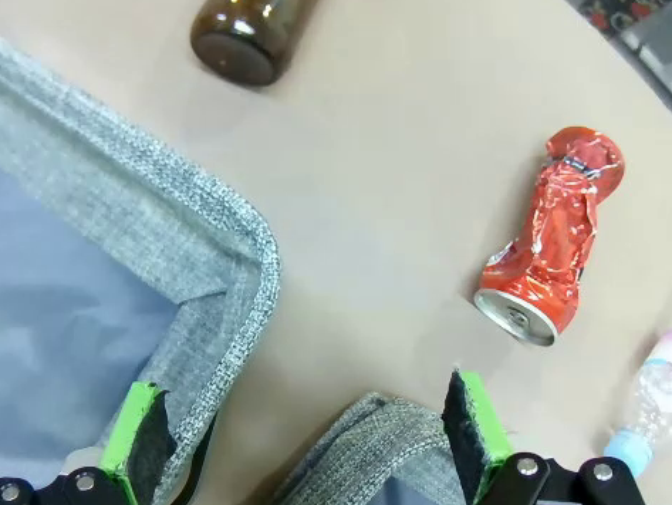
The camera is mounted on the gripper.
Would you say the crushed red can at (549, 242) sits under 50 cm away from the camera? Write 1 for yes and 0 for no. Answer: 1
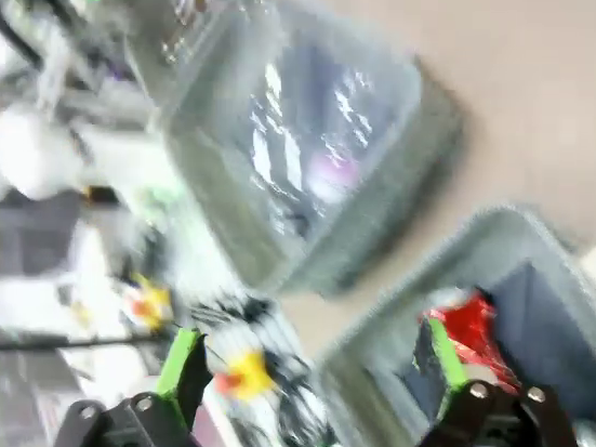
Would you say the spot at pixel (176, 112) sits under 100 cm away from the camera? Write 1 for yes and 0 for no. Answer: 1
